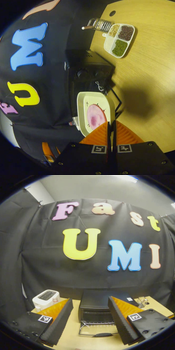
Along the camera's viewing axis, the oven @ (87, 74) is 29.2 cm out.
The z-distance from the camera to point (161, 64) is 14.3 cm.
For point (132, 119) versus point (140, 113), the deeper object is point (132, 119).
The distance from the camera to the white square plate @ (82, 106) is 25.6 cm.
Measured from the camera, point (137, 139) is 6.7 cm away.
The depth of point (166, 98) is 14.2 cm.
